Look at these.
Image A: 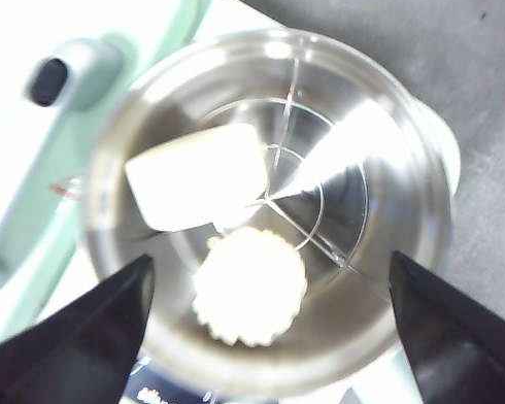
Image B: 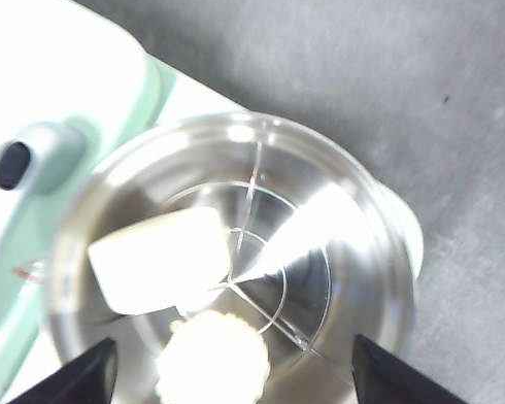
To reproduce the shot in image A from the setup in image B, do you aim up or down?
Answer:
down
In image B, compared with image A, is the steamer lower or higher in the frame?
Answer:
lower
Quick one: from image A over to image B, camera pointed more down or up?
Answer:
up
